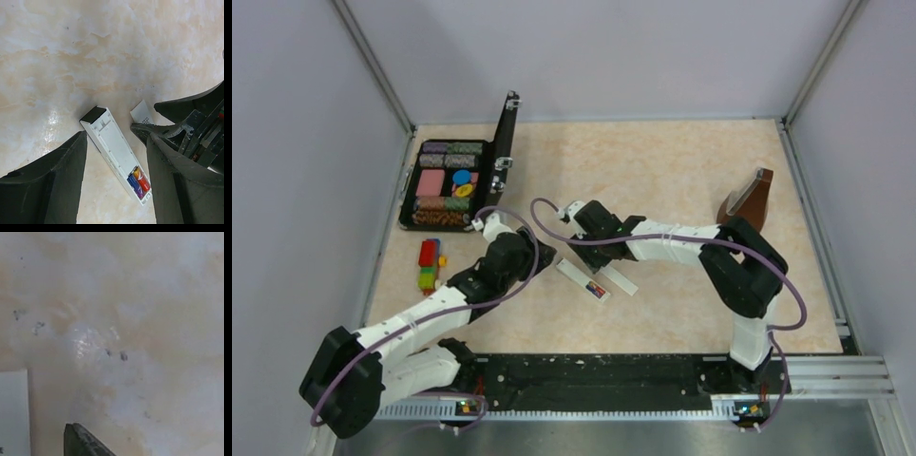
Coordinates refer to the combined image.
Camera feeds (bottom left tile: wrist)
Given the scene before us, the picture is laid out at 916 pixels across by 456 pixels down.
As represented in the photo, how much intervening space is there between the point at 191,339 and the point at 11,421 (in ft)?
0.201

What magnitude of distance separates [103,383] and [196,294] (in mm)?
38

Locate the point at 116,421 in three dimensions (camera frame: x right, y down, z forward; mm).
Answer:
(1, 25, 157)

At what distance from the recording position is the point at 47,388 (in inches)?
5.80

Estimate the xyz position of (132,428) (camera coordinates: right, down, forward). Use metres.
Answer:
(0.006, 0.027, 0.159)

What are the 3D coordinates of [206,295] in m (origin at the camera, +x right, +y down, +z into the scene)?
(0.027, -0.014, 0.153)

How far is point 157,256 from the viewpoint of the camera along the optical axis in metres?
0.145

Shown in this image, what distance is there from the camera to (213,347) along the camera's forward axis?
0.519 ft

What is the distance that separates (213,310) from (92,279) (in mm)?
39

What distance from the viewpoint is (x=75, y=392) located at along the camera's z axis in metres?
0.150

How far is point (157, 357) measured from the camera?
0.506 ft

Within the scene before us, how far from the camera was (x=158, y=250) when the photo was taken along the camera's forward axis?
145mm

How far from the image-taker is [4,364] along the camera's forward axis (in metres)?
0.142

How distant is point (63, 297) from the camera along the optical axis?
14.1cm

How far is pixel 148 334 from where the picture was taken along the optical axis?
0.151m
